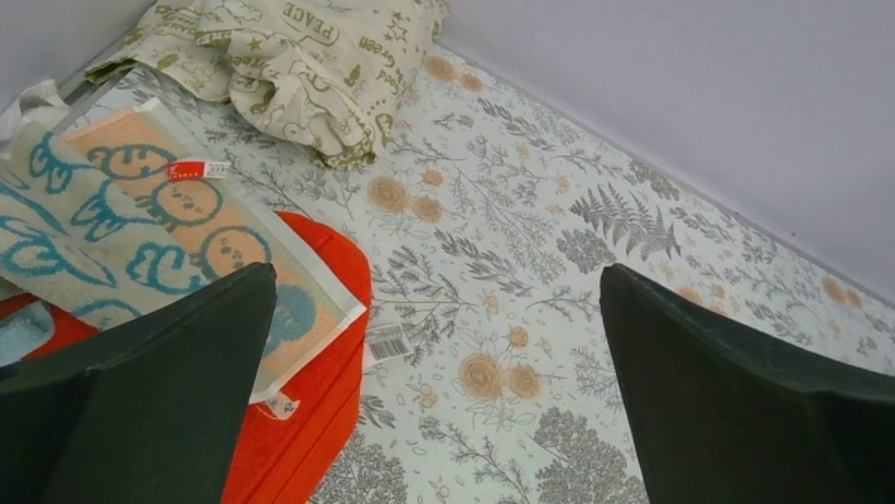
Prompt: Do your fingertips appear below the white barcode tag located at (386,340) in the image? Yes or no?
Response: no

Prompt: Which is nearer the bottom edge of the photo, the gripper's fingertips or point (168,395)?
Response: point (168,395)

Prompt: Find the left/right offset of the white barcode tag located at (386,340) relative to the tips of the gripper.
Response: left: 44 mm

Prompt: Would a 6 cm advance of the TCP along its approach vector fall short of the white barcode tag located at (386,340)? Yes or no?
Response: yes

